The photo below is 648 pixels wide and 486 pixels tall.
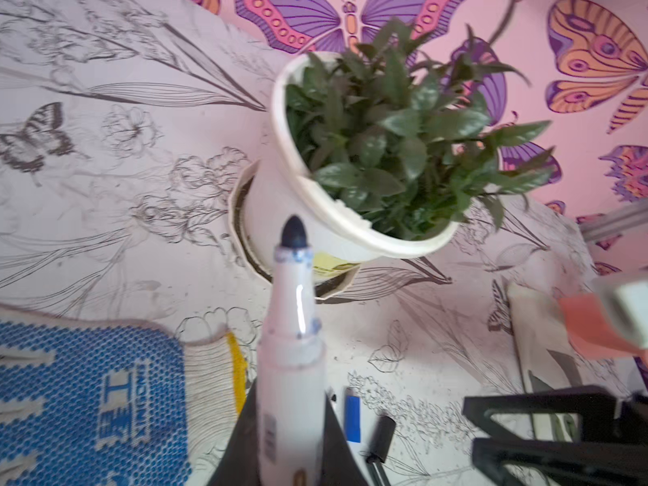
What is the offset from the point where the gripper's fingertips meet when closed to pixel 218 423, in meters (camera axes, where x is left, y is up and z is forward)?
(0.069, -0.083, 0.113)

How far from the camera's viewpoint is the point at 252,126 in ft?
1.122

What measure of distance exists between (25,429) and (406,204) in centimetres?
28.1

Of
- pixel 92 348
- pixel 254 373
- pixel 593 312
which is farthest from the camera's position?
pixel 593 312

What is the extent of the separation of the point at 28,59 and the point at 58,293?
231mm

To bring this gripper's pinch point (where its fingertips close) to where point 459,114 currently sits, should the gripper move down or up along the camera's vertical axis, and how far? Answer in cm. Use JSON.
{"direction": "up", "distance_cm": 10.5}

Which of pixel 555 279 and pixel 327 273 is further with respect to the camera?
pixel 555 279

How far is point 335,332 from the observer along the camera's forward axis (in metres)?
0.293

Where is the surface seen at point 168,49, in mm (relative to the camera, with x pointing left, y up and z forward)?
(199, 232, 319)

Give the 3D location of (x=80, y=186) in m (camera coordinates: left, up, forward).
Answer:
(0.217, 0.047, 0.214)

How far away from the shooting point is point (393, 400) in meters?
0.300

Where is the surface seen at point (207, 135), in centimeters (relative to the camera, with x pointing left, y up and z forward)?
(13.7, 11.8, 30.2)

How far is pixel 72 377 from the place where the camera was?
0.168m

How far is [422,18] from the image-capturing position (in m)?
0.412

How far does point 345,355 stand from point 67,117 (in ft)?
1.153

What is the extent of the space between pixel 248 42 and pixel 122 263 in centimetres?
36.3

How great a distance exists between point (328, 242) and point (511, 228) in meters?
0.518

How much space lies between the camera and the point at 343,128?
16.7 cm

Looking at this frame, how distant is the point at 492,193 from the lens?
0.195m

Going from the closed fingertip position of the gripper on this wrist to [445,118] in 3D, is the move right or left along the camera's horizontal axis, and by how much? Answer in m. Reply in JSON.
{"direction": "right", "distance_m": 0.071}

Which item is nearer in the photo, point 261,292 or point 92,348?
point 92,348

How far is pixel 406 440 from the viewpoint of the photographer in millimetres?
290

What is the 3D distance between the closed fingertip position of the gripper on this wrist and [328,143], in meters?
0.129

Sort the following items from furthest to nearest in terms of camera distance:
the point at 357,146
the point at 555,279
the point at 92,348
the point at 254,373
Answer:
the point at 555,279 → the point at 254,373 → the point at 92,348 → the point at 357,146

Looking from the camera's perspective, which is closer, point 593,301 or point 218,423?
point 218,423

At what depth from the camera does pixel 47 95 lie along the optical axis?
226 millimetres

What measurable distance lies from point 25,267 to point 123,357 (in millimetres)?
99
